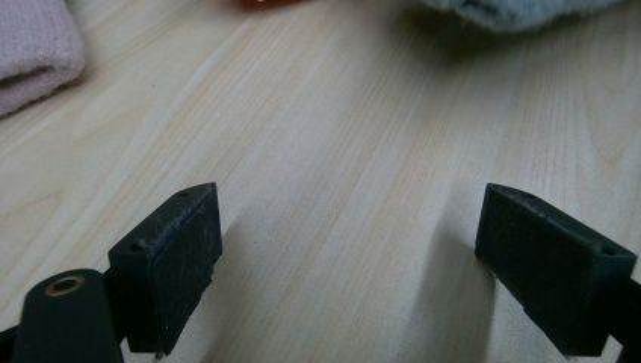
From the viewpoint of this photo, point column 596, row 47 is 0.151 m away.
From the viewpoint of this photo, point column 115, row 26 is 0.155 m away.
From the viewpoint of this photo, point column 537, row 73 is 0.143 m away.
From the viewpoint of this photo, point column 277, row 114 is 0.131 m away.
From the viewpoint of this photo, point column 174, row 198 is 0.080 m away.
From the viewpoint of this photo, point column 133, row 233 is 0.064 m away.
